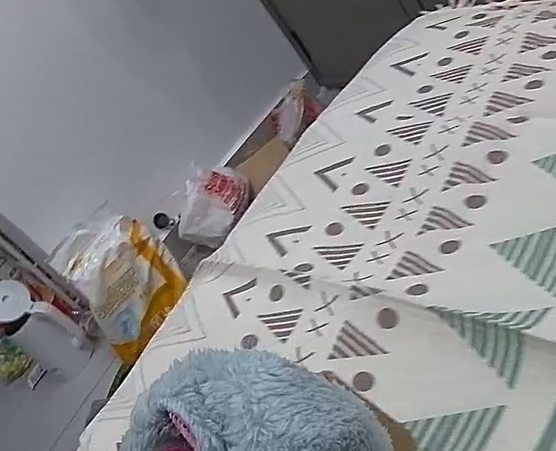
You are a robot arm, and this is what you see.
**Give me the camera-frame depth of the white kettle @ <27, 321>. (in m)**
~1.42 m

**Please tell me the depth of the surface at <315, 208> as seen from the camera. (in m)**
~0.58 m

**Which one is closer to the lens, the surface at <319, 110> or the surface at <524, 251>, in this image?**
the surface at <524, 251>

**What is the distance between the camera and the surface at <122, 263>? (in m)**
~1.30 m

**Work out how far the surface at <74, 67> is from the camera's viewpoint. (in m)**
~1.39 m

